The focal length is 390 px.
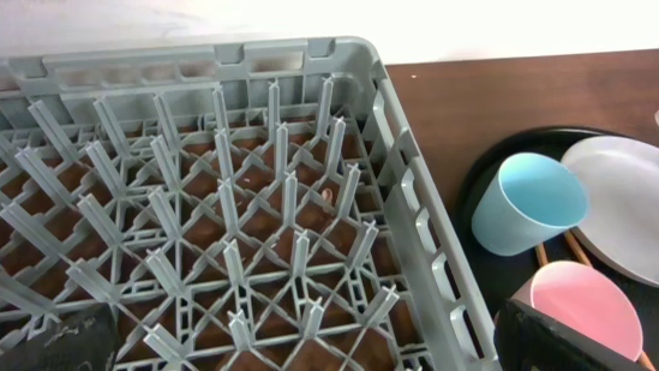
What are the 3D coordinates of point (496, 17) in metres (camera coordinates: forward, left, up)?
(0.525, -0.220, 0.223)

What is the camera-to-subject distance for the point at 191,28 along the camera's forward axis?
450 millimetres

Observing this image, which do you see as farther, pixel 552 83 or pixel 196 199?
pixel 552 83

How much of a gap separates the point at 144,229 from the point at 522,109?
48.2 cm

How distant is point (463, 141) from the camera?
1.582ft

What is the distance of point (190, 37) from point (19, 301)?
0.33m

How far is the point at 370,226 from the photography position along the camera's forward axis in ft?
0.99

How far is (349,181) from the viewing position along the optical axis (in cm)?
33.5

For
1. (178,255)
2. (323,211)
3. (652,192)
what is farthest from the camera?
(652,192)

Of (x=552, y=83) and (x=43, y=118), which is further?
(x=552, y=83)

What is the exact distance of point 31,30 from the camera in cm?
41.2

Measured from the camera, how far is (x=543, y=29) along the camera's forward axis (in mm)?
560

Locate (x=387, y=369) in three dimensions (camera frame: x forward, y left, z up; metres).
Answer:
(0.321, -0.047, -0.151)

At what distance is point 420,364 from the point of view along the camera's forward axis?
1.057 feet

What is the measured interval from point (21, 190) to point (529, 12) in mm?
642

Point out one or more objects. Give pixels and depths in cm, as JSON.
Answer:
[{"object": "grey rack", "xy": [225, 208], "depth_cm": 34.8}]

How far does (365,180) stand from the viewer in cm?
41.9

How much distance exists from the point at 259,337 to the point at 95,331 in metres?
0.26
